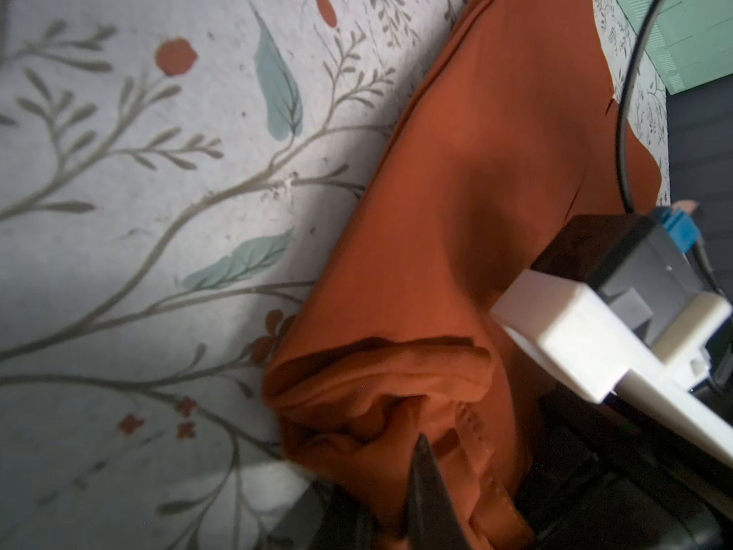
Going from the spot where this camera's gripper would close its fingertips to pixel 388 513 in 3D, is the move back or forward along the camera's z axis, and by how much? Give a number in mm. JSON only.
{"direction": "back", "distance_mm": 26}

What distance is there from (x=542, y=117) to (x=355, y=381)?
147 millimetres

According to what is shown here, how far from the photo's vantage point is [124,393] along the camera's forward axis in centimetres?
6.5

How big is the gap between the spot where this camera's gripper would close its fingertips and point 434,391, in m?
0.023

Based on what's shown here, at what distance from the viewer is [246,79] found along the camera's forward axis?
81 millimetres

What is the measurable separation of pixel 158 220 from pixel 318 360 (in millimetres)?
50

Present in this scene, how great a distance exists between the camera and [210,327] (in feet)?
0.245

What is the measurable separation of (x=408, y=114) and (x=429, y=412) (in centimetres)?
9.6

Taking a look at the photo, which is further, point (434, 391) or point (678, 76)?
point (678, 76)

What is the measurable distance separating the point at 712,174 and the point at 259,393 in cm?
69.1

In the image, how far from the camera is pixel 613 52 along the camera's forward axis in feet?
0.940

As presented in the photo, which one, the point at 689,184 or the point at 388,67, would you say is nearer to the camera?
the point at 388,67

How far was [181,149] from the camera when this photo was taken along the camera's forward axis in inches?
2.84

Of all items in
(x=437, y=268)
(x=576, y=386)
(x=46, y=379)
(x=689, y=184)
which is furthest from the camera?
(x=689, y=184)

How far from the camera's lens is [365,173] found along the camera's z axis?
0.335ft

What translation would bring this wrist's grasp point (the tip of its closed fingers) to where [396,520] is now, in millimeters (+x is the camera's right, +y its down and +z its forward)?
(1, 1, -26)

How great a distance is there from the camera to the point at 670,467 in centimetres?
10.6

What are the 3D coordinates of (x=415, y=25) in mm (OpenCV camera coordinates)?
(19, -90, 118)

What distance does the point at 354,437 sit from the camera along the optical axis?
8.5 centimetres

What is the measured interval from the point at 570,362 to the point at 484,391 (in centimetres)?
4.0

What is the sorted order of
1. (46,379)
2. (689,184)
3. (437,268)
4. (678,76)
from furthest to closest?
(689,184)
(678,76)
(437,268)
(46,379)

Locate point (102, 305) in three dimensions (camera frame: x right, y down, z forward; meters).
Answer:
(-0.052, 0.006, 0.064)

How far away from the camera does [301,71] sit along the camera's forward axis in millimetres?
90

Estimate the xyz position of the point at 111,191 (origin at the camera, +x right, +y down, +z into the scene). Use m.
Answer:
(-0.051, -0.016, 0.065)

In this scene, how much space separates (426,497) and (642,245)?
0.275 ft

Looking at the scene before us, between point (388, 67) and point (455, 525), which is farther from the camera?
point (388, 67)

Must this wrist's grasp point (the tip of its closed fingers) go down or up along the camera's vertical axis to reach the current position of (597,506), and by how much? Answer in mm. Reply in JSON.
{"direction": "down", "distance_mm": 31}
